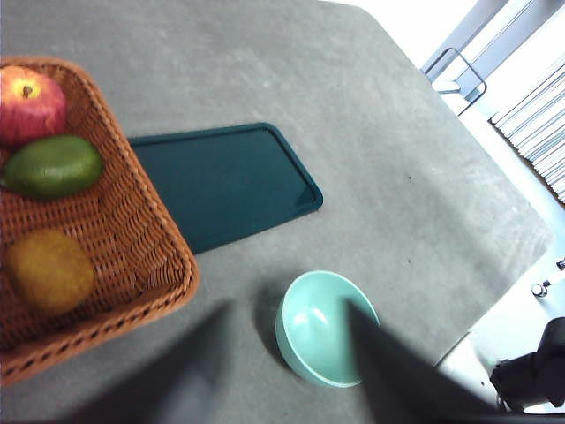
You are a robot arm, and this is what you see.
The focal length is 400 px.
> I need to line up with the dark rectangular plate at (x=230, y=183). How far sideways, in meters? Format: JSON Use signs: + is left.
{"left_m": 0.076}
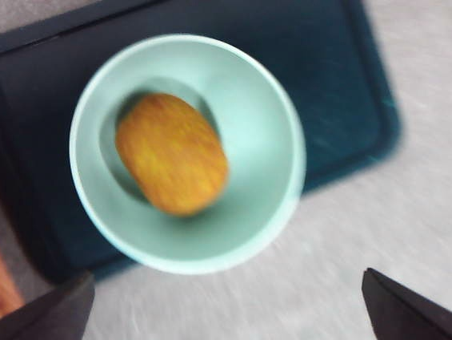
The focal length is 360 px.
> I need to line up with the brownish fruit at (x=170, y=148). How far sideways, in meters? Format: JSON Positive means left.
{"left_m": 0.034}
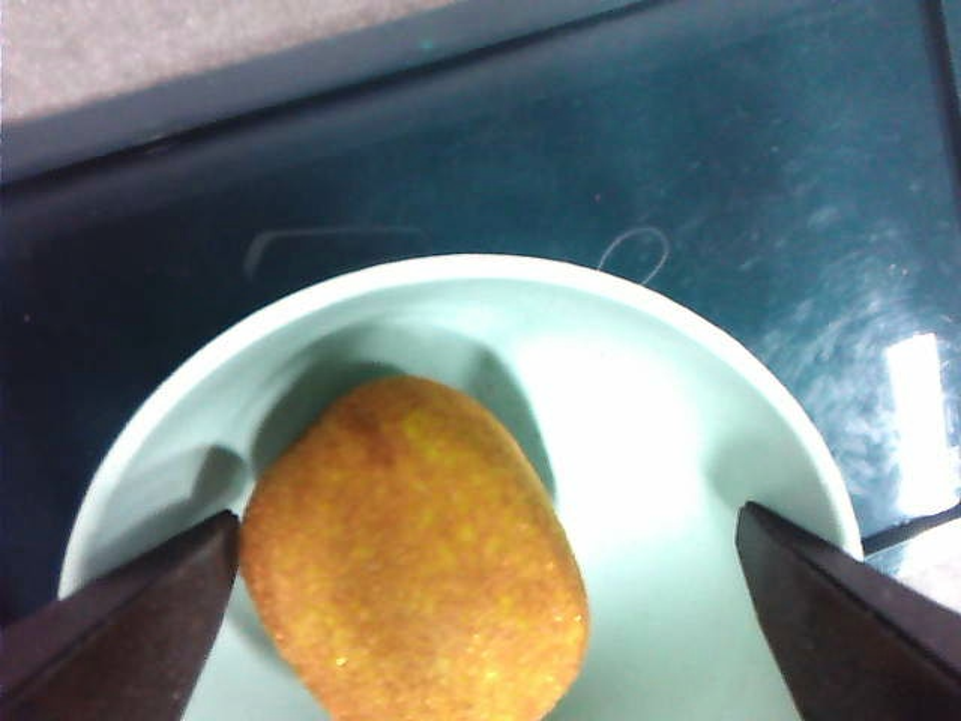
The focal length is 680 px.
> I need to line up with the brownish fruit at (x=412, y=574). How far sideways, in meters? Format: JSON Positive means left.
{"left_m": 0.014}
